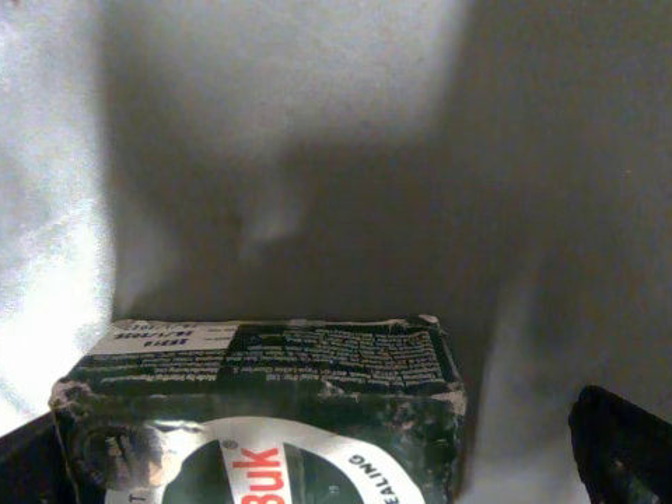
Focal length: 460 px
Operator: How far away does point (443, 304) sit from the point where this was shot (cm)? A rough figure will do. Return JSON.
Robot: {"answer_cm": 9}
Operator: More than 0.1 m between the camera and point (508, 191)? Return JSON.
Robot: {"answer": false}
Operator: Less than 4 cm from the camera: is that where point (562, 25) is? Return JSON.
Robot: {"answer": false}
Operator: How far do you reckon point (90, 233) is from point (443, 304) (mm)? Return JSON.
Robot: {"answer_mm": 65}
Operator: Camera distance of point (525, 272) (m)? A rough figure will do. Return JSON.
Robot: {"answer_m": 0.08}
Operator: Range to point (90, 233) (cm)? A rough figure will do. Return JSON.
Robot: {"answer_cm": 8}
